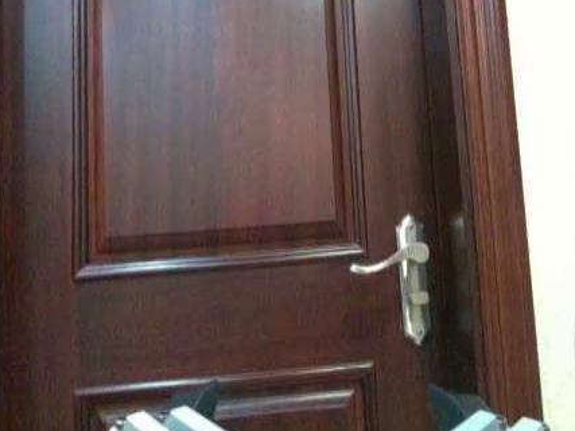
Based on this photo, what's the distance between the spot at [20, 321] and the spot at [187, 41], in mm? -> Approx. 407 mm.
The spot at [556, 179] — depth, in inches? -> Approx. 22.9 in.
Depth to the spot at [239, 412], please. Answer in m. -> Approx. 0.635 m.
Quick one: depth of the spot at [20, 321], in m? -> Approx. 0.648 m.
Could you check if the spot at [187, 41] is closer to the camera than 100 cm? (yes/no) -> Yes.
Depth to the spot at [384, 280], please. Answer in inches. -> Approx. 26.0 in.
